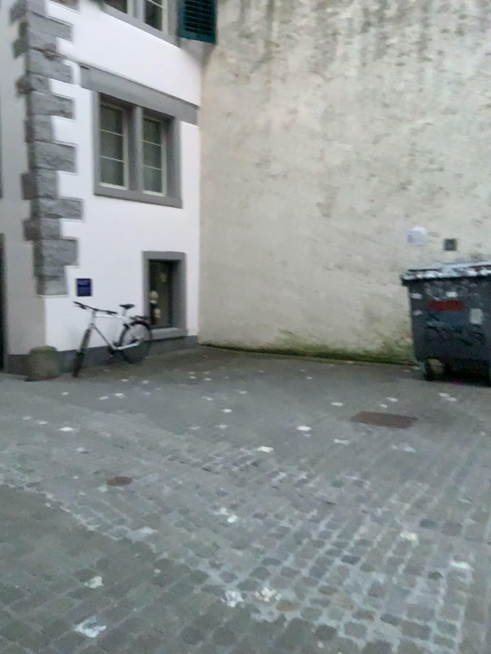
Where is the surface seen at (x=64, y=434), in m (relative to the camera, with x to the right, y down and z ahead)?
(-1.61, 1.02, 4.88)

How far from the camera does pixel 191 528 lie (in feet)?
9.69

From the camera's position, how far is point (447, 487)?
347 centimetres

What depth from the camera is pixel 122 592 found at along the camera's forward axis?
232 centimetres

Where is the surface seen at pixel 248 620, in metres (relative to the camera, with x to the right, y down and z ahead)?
(0.01, 1.18, 2.14)

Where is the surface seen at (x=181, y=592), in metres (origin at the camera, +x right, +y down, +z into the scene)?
(-0.27, 1.16, 2.32)

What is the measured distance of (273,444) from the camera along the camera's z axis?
4.45 m

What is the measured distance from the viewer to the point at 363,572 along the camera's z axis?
2.51 m

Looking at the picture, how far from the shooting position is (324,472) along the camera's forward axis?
3.79m

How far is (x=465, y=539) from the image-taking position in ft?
9.31

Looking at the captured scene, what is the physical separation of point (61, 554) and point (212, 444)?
1.96 meters

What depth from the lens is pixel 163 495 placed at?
11.2ft

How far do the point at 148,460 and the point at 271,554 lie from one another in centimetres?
171

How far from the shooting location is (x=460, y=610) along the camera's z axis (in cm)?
223

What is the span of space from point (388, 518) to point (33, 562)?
73.8 inches
